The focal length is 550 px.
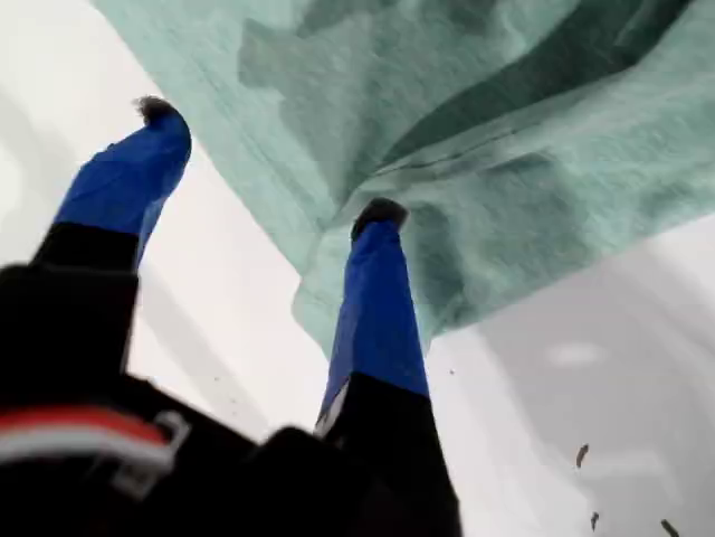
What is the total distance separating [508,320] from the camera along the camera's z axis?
25.6cm
